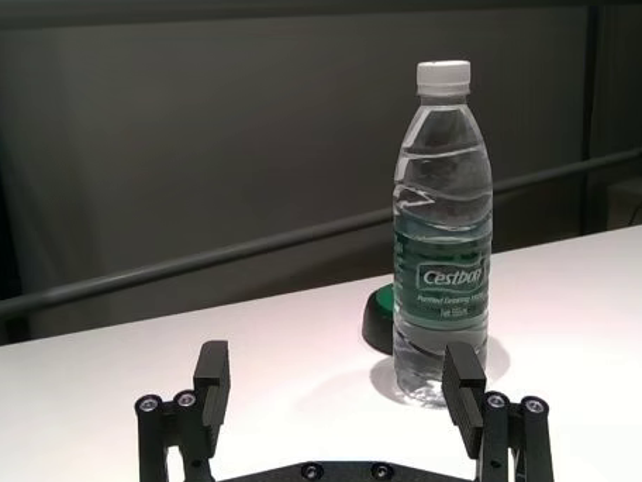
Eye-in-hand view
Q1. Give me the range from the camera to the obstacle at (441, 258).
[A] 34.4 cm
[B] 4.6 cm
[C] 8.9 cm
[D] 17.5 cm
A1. [A]

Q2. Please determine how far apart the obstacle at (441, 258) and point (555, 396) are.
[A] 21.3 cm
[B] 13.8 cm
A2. [B]

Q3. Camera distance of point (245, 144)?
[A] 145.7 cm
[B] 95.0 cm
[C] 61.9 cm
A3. [B]

